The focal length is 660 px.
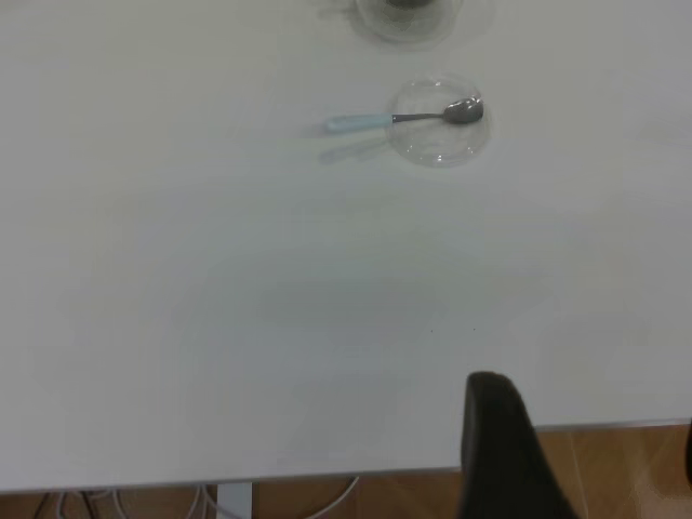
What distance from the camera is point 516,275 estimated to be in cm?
50.3

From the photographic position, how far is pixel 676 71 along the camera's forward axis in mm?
583

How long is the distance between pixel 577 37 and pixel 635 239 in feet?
0.669

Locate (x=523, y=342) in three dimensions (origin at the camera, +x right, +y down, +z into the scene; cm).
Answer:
(12.3, 5.4, 48.1)

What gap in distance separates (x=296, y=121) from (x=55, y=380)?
0.276 m

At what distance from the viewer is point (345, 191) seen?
53.4 centimetres

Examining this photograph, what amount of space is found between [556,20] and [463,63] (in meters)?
0.100

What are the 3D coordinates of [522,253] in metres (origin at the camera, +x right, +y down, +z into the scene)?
(0.130, -0.011, 0.511)

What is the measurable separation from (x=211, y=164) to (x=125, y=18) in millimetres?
181

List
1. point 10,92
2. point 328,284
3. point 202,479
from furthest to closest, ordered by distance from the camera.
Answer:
point 10,92 → point 328,284 → point 202,479

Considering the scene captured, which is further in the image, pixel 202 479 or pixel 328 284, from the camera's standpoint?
pixel 328 284

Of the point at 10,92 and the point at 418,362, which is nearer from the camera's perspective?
the point at 418,362

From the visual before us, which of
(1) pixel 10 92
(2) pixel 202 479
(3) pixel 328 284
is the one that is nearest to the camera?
(2) pixel 202 479

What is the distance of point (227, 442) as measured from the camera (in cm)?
45.1

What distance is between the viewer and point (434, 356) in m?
0.476

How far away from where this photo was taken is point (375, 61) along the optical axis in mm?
590

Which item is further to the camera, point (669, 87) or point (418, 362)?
point (669, 87)

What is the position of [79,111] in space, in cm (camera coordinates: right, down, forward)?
(-23.2, -13.2, 56.6)

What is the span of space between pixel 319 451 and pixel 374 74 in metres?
0.327

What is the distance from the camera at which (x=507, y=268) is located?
0.505 metres

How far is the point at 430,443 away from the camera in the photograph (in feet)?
1.478

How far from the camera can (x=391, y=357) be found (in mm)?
476

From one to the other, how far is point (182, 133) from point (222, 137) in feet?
0.112
